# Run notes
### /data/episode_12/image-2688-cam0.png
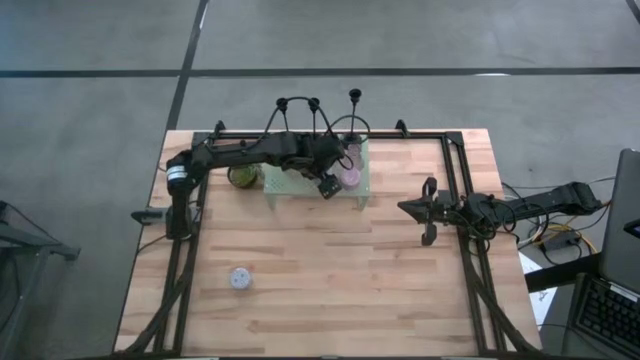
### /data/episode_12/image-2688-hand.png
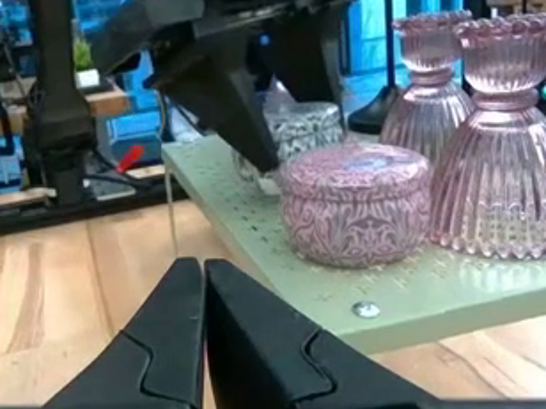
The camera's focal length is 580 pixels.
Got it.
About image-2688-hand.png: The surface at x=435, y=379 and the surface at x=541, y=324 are 106 mm apart.
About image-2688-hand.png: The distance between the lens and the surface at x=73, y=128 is 658 mm.
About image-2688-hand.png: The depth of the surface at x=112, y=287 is 534 mm.
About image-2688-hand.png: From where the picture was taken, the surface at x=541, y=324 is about 456 mm away.
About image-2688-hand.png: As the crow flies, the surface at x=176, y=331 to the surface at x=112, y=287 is 486 mm.
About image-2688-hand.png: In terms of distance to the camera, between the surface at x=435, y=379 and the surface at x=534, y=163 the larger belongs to the surface at x=435, y=379.
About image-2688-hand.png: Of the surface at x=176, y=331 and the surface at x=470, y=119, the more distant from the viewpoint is the surface at x=470, y=119.
